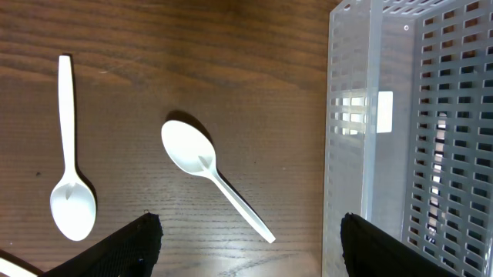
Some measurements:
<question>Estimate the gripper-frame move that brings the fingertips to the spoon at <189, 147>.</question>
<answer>Left 56 millimeters, down 39 millimeters, forward 139 millimeters</answer>
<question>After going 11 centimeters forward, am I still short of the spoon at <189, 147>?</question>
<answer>Yes</answer>
